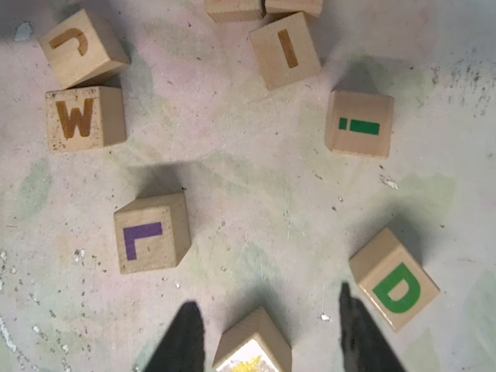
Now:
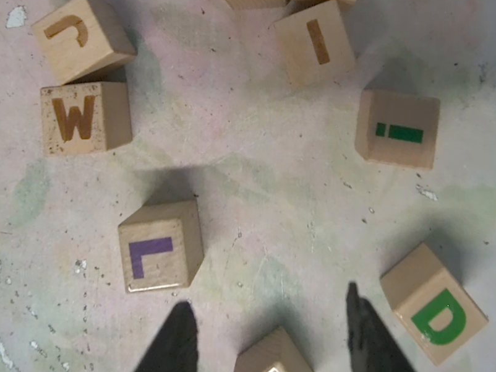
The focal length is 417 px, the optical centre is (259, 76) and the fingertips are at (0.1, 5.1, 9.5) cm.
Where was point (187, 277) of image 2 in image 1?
[175, 259]
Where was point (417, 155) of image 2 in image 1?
[375, 145]
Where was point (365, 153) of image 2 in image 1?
[331, 146]
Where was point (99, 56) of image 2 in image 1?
[98, 63]
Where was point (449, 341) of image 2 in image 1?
[406, 310]
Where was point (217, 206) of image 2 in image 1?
[202, 198]
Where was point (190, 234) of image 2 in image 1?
[178, 221]
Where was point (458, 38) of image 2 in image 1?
[413, 44]
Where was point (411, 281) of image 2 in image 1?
[373, 258]
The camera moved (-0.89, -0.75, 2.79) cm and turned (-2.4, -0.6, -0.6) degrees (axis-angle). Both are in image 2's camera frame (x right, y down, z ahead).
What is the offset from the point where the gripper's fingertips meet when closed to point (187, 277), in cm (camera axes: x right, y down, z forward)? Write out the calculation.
Same point in image 1: (175, 259)
Lens distortion: small
Corrected for the turn = (175, 259) rotated by (2.4, 0.6, 0.6) degrees = (179, 237)
Parallax in y = 237 − 277 = -40 px
Pixels from centre = 237 − 76 = 161 px
Depth = (focal length × move down − pixels from centre × move ahead) ÷ parallax = (417 × (-0.75) − 161 × 2.79) ÷ (-40) = (-312.75 − 449.19) ÷ (-40) = -761.94 ÷ (-40) = 19.0 cm
Right of the camera ≈ -3.3 cm
Down from the camera ≈ 8.6 cm
From the fingertips = (right, down, depth) − fingertips = (-3.3, 8.6, 19.0) − (0.1, 5.1, 9.5) = (-3.4, 3.5, 9.5) cm
Would closing now pinch that exact spot? no
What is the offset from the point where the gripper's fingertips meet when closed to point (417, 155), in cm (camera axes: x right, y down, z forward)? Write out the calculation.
Same point in image 1: (375, 145)
Lens distortion: small
Corrected for the turn = (375, 145) rotated by (2.4, 0.6, 0.6) degrees = (378, 129)
Parallax in x = 378 − 417 = -39 px
Pixels from centre = 378 − 259 = 119 px
Depth = (focal length × move right − pixels from centre × move ahead) ÷ parallax = (417 × (-0.89) − 119 × 2.79) ÷ (-39) = (-371.13 − 332.01) ÷ (-39) = -703.14 ÷ (-39) = 18.0 cm
Right of the camera ≈ 6.8 cm
Down from the camera ≈ 3.2 cm
From the fingertips = (right, down, depth) − fingertips = (6.8, 3.2, 18.0) − (0.1, 5.1, 9.5) = (6.7, -1.9, 8.5) cm
Would closing now pinch that exact spot? no
